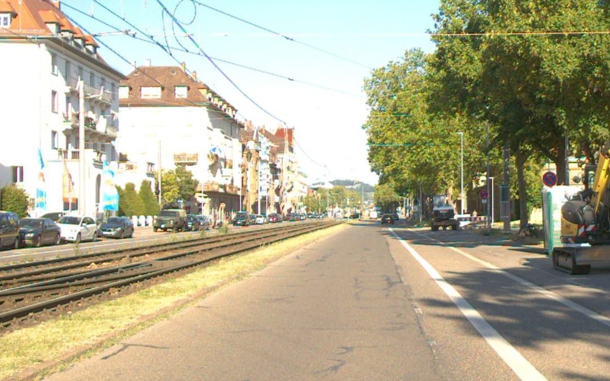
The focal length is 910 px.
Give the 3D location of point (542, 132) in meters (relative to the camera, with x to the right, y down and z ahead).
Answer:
(10.77, -2.52, 40.72)

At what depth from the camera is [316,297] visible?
16.8m

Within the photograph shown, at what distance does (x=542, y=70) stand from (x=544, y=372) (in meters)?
22.3

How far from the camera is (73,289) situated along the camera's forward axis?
18071 millimetres

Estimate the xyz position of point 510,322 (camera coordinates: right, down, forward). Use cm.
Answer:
(302, 185, 1321)

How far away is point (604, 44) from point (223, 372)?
75.8 ft

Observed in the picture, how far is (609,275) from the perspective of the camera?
21.1 m

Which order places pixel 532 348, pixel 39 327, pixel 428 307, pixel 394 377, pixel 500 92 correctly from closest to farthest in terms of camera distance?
pixel 394 377 → pixel 532 348 → pixel 39 327 → pixel 428 307 → pixel 500 92

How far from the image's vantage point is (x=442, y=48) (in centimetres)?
4415

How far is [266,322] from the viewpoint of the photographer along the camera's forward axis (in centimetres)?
1298

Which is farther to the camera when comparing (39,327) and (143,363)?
(39,327)

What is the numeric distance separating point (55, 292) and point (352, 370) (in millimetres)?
9911

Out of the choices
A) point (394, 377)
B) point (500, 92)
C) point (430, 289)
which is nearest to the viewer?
point (394, 377)

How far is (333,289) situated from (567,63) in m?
14.1

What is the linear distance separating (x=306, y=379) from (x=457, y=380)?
1.43 m

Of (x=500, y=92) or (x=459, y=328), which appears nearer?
(x=459, y=328)

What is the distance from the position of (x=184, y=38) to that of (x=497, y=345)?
1500cm

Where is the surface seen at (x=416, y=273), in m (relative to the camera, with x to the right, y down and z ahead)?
(2.84, 2.02, 23.07)

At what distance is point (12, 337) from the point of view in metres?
11.9

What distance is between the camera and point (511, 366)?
933cm

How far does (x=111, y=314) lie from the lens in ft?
43.7

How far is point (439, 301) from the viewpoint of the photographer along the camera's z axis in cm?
1599
